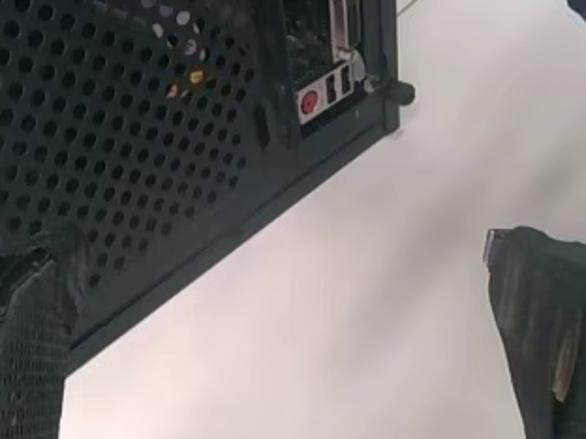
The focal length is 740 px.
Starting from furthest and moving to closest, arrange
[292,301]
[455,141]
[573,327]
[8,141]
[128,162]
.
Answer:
[455,141]
[292,301]
[128,162]
[8,141]
[573,327]

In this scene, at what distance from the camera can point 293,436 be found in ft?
0.751

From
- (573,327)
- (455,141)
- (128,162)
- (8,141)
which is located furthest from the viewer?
(455,141)

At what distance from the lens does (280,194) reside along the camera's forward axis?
29.5 cm

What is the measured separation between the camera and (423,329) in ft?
0.835

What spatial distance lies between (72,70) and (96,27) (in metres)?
0.014

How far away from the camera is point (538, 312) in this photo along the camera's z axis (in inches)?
3.58

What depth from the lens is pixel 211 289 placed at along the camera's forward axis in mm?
277

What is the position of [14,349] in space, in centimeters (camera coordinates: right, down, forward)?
(-2.8, 1.3, 7.4)

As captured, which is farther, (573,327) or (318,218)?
(318,218)

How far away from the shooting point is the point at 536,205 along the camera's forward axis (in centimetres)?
29.2

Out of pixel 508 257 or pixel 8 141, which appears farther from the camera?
pixel 8 141

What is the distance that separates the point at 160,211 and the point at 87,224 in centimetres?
3.0

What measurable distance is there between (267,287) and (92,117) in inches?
3.75

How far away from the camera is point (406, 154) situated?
0.322 meters

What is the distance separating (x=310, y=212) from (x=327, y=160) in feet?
0.080

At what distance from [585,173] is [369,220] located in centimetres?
8.8

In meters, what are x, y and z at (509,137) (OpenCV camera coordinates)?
(0.092, -0.035, 0.323)

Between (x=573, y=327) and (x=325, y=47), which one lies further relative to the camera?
(x=325, y=47)

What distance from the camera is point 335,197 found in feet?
1.009

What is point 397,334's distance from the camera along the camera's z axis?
25.4 centimetres

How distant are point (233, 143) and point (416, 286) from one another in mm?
83

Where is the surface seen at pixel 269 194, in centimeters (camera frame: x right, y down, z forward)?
(-0.9, -1.0, 29.1)
